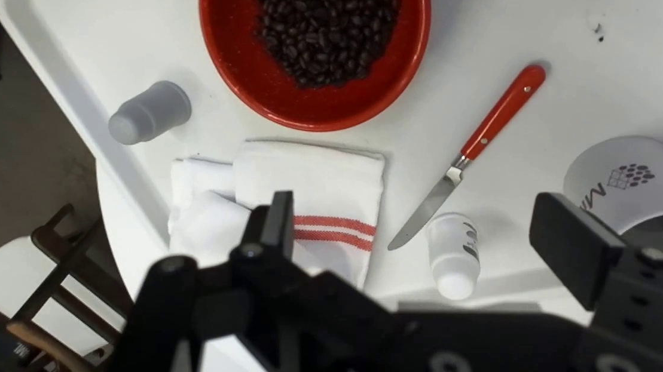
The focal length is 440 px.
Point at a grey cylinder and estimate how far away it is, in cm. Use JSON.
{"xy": [151, 112], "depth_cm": 38.4}
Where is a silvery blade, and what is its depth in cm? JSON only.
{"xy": [429, 204], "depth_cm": 40.2}
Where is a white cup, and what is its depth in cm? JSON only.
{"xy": [620, 181], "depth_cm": 29.6}
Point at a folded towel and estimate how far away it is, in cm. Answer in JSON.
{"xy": [316, 175], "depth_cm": 40.7}
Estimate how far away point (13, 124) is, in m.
1.55
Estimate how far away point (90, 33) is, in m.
0.42
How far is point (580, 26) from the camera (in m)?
0.31
